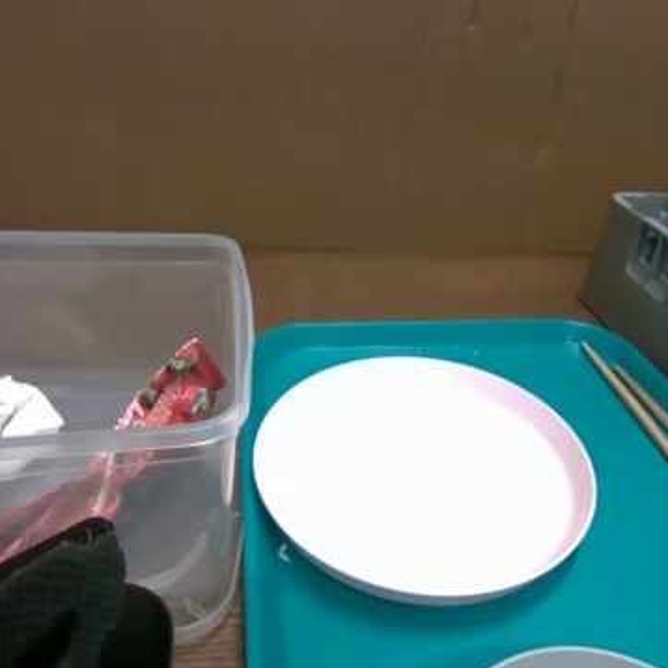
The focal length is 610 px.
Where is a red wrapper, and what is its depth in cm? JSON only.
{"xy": [176, 400], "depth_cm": 29.4}
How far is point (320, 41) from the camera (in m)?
0.519
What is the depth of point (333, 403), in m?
0.373
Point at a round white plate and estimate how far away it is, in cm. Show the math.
Location: (424, 467)
Edges: (256, 480), (594, 480)
Apparent size = 594 - 256 = 338 px
Actual size ≈ 17.9 cm
Distance from the camera = focal length × actual size / apparent size = 610 × 17.9 / 338 = 32.3 cm
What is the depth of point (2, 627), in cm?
6.9
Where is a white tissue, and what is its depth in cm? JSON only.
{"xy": [13, 411], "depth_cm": 30.0}
